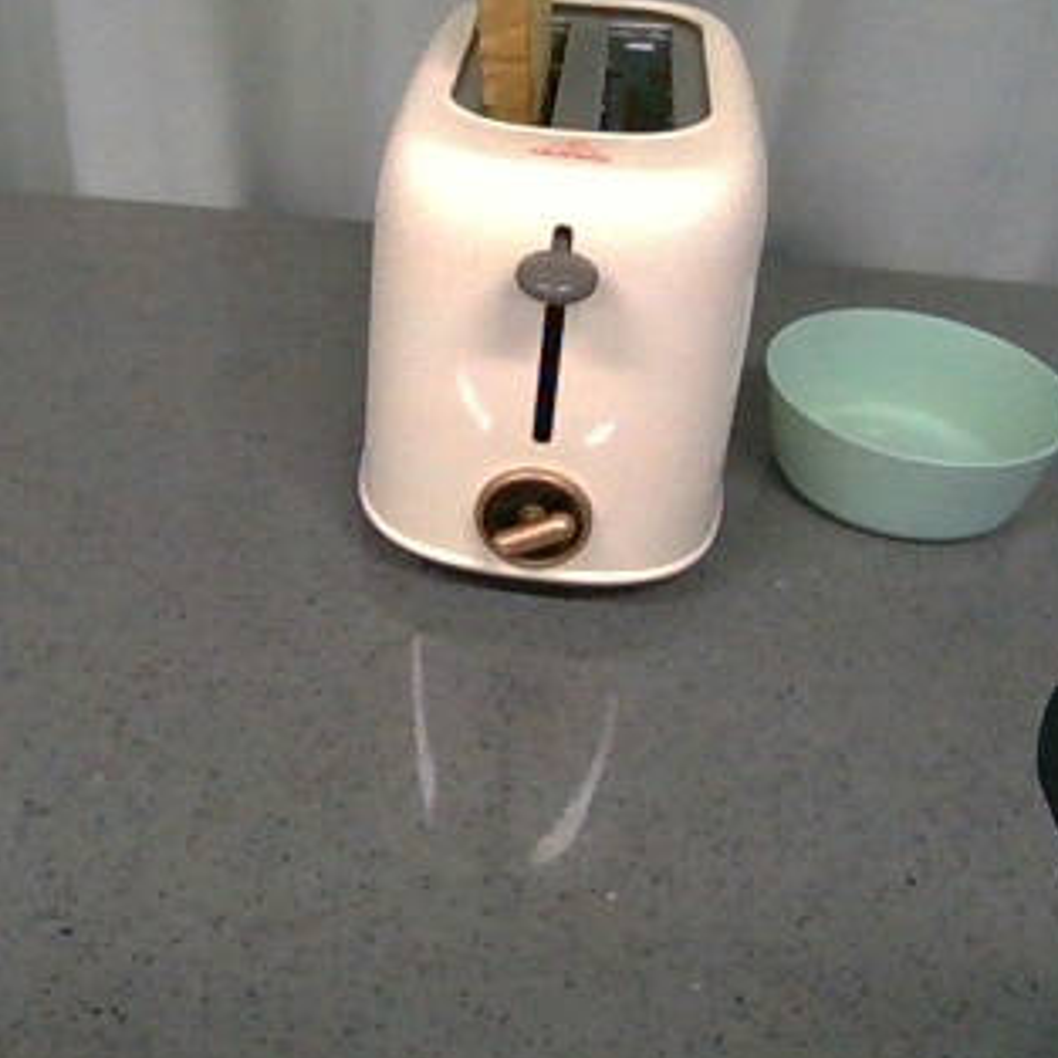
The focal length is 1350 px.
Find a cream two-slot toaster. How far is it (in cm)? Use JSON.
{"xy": [566, 265], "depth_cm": 39.0}
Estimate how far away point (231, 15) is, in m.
0.723
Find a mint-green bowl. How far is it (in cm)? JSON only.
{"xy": [921, 427], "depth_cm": 58.2}
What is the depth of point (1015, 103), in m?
0.670
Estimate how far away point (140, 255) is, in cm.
73.3
